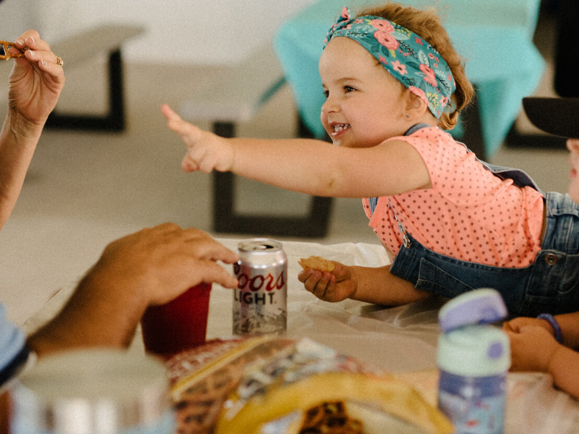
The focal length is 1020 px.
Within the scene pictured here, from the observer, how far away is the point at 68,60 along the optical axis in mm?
4413

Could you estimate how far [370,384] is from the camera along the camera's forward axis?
39.9 inches

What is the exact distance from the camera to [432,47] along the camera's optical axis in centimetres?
173

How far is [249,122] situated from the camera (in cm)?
538

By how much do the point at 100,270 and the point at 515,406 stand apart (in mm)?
530

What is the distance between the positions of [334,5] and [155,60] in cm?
359

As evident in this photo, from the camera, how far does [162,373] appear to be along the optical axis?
764 millimetres

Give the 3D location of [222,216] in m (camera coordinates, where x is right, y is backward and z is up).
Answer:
(-0.25, -3.82, 0.00)

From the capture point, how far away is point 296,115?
502cm

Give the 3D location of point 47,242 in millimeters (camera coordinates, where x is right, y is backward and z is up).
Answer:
(-869, -3735, -91)

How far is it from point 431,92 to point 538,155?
3241mm

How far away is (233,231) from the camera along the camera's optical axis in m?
3.81

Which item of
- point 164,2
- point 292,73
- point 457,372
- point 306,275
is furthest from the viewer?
point 164,2

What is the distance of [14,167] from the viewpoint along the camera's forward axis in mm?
1641

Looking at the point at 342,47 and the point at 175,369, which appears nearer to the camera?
the point at 175,369

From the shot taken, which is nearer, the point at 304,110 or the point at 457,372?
the point at 457,372

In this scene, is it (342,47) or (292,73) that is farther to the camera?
(292,73)

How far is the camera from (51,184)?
4420mm

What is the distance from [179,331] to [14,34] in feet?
14.5

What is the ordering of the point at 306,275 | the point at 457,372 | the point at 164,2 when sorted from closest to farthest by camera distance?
the point at 457,372 < the point at 306,275 < the point at 164,2

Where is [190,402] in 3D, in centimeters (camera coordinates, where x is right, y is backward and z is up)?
(-10, -107, -19)

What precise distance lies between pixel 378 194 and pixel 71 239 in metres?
2.40

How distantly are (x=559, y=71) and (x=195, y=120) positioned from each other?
147 cm
